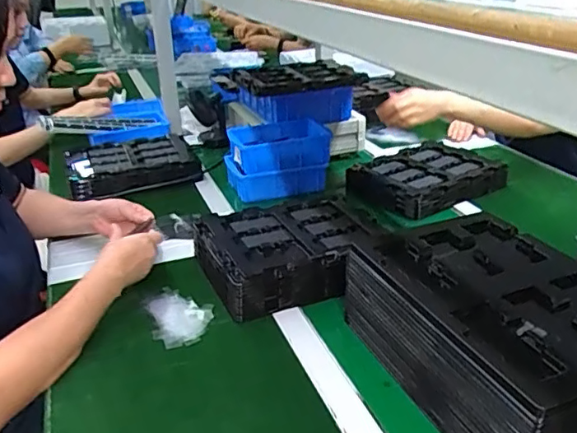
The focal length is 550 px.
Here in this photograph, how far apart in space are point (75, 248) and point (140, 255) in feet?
0.758

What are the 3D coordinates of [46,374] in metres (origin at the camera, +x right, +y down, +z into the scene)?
(-0.285, 0.186, 0.655)

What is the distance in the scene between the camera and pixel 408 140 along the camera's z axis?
1.509 m

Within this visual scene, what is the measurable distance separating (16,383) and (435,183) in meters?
0.821

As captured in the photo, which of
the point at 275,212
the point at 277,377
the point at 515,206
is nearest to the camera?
the point at 277,377

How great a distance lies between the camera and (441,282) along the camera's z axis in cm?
63.9

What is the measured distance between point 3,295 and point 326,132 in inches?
26.50

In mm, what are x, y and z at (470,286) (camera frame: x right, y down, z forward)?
(210, 81, 631)

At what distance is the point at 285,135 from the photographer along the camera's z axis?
1.235m

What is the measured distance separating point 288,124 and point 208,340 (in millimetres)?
639

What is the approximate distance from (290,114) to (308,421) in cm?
80.2

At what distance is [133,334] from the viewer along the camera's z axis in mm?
759

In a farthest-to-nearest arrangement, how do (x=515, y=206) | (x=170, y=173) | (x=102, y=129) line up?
(x=102, y=129) → (x=170, y=173) → (x=515, y=206)

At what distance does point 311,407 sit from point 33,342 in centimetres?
33.4

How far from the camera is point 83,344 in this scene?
0.709m

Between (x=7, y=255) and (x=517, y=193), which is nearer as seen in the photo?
(x=7, y=255)

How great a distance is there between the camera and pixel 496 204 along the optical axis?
3.659 feet

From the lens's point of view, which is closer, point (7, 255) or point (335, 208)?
point (7, 255)

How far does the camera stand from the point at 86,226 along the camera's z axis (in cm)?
96.9

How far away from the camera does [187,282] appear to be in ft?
2.898

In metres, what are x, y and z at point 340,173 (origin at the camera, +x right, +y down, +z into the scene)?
(0.131, -0.109, 1.390)

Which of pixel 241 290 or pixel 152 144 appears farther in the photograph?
pixel 152 144

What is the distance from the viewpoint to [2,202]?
34.07 inches
